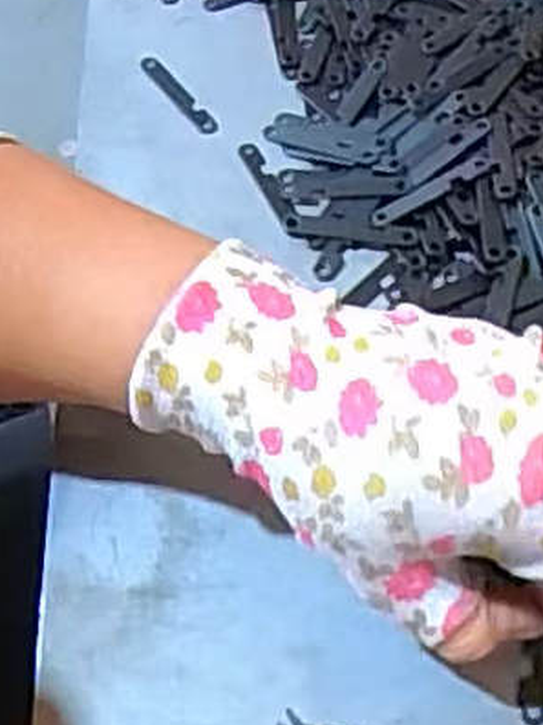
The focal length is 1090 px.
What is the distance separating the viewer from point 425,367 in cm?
30.0

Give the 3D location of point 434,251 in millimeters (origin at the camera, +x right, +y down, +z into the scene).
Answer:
(62, -43, 420)

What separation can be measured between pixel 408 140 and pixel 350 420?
186 mm

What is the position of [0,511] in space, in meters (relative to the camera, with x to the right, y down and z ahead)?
(-0.135, 0.073, 0.548)

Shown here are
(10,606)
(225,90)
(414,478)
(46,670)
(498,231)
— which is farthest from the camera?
(10,606)

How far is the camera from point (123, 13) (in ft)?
1.613

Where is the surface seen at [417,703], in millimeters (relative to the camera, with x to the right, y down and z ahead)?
(43, 100, 344)

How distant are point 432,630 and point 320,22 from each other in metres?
0.285

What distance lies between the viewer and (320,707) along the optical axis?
1.120 feet

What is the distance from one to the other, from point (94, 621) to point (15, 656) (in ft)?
0.757

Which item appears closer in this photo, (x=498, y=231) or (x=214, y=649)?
(x=214, y=649)

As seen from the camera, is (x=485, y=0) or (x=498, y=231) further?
(x=485, y=0)

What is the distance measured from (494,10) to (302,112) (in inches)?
3.97

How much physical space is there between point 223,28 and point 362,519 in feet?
0.909

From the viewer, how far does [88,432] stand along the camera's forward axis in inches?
14.99

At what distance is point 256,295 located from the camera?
307mm

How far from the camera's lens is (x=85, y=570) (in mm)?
356

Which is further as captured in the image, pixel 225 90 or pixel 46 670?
pixel 225 90

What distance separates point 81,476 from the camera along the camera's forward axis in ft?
1.225

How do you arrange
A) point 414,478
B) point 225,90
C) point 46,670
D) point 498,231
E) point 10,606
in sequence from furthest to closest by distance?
1. point 10,606
2. point 225,90
3. point 498,231
4. point 46,670
5. point 414,478

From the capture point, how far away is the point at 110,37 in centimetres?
48.3

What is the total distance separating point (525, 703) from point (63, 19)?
58.30 inches

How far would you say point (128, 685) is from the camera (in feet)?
1.114
